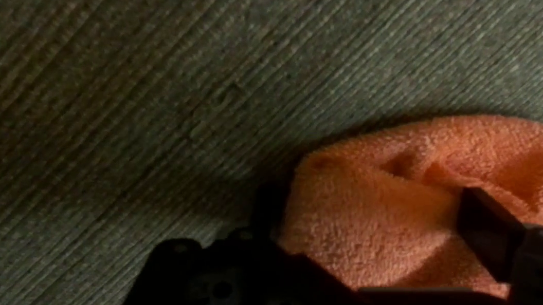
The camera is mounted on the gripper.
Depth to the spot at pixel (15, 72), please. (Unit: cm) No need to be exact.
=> ~12 cm.
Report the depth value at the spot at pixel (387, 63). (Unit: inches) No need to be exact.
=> ~5 in.
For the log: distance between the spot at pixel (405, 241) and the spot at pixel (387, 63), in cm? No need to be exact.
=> ~7 cm.
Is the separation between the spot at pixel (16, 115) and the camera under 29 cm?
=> Yes.
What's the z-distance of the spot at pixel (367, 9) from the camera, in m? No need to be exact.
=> ~0.13 m.
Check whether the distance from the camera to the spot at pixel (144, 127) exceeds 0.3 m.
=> No.
